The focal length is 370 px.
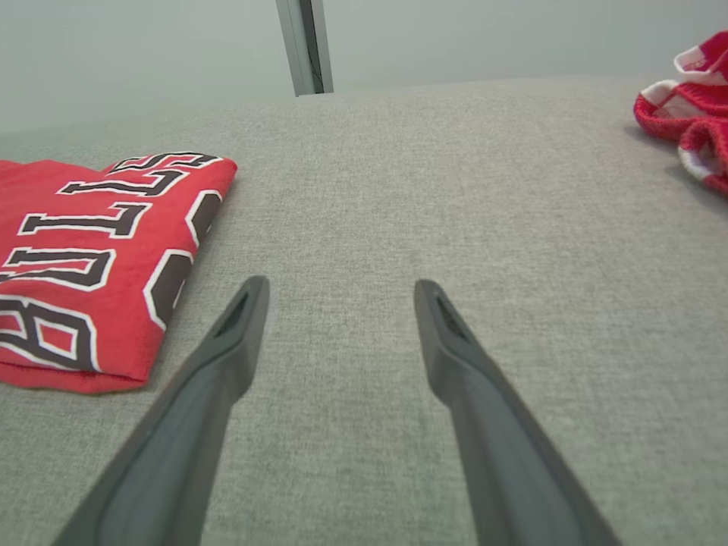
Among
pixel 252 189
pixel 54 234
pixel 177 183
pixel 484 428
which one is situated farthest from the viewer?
pixel 252 189

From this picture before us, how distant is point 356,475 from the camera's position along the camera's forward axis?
0.12 metres

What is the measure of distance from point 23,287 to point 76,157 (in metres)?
0.23

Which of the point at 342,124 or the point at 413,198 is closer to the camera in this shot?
the point at 413,198

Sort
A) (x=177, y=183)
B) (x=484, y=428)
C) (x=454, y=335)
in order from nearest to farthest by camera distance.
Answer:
1. (x=484, y=428)
2. (x=454, y=335)
3. (x=177, y=183)

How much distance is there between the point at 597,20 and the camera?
1.846ft

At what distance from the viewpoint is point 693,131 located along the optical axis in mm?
196

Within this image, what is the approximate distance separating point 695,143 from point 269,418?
0.25m

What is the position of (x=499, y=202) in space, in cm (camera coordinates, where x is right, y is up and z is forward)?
(7.1, 3.8, 20.1)

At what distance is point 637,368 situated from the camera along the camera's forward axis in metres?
0.14

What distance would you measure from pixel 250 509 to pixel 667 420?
137mm

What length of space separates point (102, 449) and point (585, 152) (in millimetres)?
286

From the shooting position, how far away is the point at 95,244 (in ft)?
0.52

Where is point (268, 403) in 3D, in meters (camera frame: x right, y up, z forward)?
(-0.035, -0.047, 0.135)

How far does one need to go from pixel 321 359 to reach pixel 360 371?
0.053 feet

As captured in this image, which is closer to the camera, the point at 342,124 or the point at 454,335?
the point at 454,335

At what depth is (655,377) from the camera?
0.13 meters

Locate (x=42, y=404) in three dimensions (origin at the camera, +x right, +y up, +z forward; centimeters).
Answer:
(-12.9, -5.3, 14.0)

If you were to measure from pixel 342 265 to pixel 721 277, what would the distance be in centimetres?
16.2

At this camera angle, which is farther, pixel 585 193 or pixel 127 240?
pixel 585 193

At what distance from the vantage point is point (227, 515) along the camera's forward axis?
0.11m

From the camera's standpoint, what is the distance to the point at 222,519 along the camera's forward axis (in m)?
0.11

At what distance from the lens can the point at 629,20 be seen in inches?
22.07
